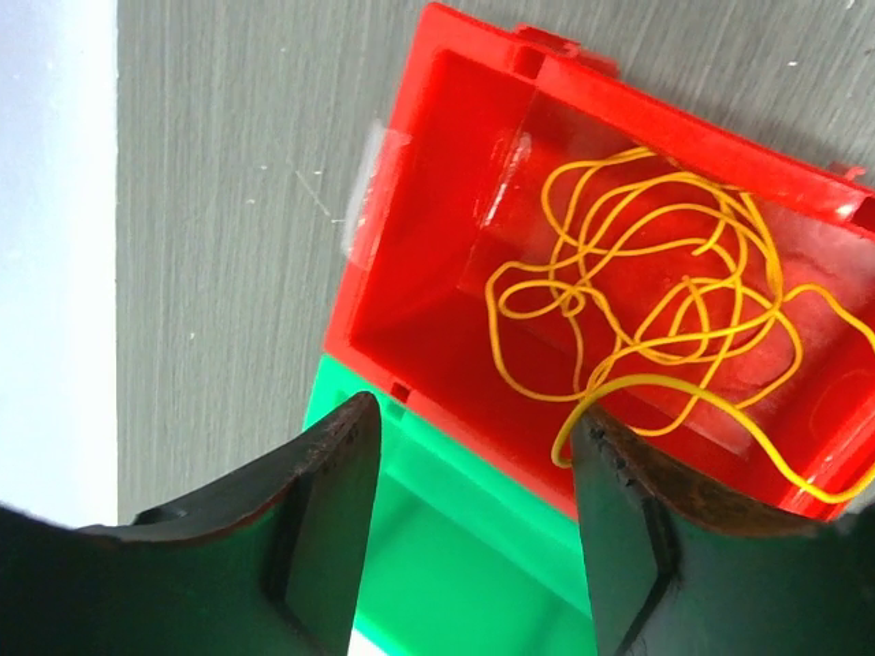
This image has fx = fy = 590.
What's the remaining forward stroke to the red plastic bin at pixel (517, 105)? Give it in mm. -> about 122 millimeters
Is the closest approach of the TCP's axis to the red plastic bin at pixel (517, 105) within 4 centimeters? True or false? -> true
